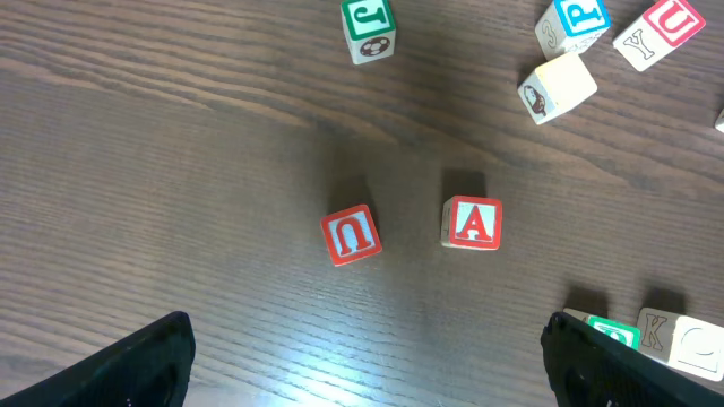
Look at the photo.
- claw tip to the blue-lettered cube at (574, 22) distance (cm): 24.4
- distance from fingertips to the block at (347, 225) (cm): 12.5
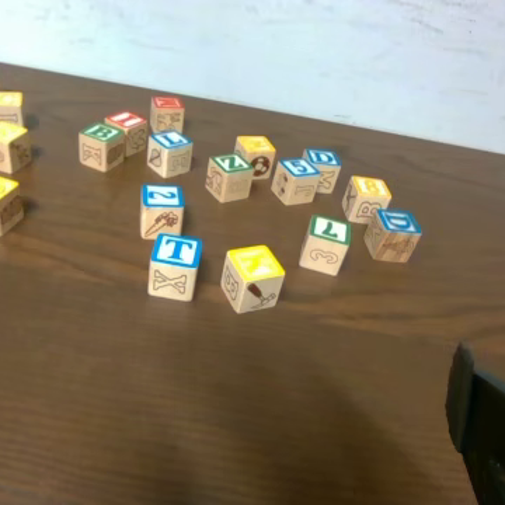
- claw tip to the yellow cube at (251, 272) distance (cm): 19.2
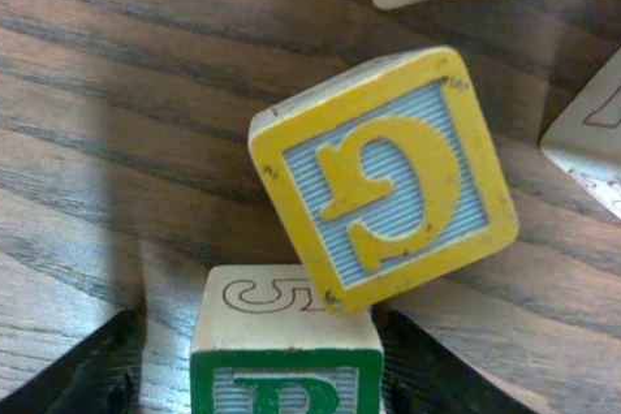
- claw tip to the block at (372, 152) distance (cm): 5.7
